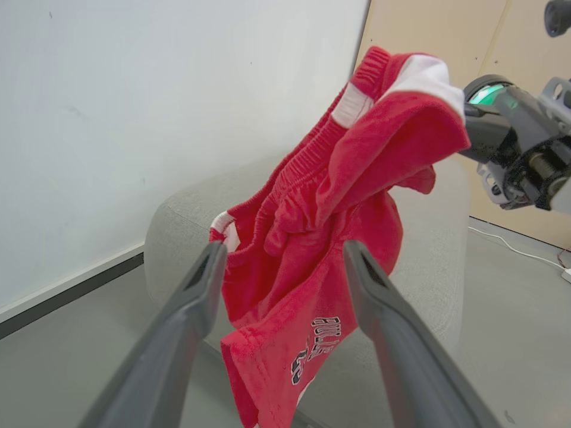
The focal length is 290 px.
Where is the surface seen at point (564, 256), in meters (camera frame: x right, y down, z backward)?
(1.418, 0.215, -1.436)

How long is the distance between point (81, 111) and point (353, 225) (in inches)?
24.84

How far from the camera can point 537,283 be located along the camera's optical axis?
1.17 meters

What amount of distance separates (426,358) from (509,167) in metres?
0.21

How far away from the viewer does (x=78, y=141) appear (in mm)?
583

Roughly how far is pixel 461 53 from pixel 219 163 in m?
1.25

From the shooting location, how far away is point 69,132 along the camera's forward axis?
0.56 meters

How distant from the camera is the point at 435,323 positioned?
1.272ft

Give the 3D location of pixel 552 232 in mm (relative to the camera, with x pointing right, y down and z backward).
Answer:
(1409, 95, -1507)

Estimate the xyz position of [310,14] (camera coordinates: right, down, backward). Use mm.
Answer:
(98, -774, -1140)

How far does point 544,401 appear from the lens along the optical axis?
684 millimetres

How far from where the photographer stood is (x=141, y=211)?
787 millimetres

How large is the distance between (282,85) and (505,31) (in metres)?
1.02

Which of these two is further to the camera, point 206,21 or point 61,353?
point 206,21

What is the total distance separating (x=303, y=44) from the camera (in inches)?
46.42

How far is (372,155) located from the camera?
0.456 ft

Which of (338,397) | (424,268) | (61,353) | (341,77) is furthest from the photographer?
(341,77)

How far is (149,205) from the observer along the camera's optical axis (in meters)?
0.80

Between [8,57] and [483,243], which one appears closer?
[8,57]

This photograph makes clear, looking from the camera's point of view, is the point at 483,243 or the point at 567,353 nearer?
the point at 567,353

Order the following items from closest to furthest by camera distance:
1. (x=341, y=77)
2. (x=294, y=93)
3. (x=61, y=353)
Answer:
(x=61, y=353), (x=294, y=93), (x=341, y=77)

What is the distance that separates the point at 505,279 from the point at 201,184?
1.25 meters

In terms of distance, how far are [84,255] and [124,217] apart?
0.13 metres
